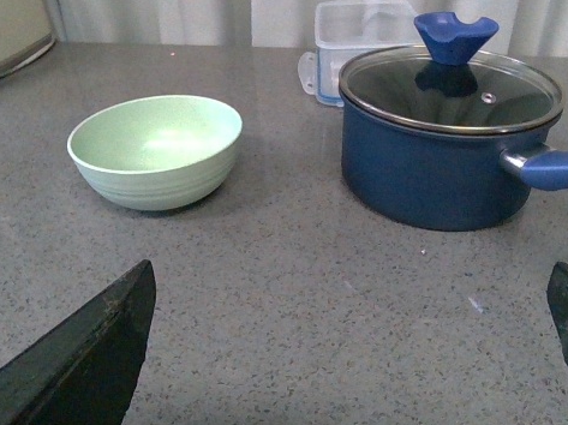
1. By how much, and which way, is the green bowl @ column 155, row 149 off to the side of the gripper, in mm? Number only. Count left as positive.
144
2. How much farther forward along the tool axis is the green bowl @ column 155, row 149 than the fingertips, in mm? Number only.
310
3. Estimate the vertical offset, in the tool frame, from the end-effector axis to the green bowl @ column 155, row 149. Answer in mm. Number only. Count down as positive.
135
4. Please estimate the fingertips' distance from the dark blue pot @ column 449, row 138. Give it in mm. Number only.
233
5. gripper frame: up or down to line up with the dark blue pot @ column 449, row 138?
down
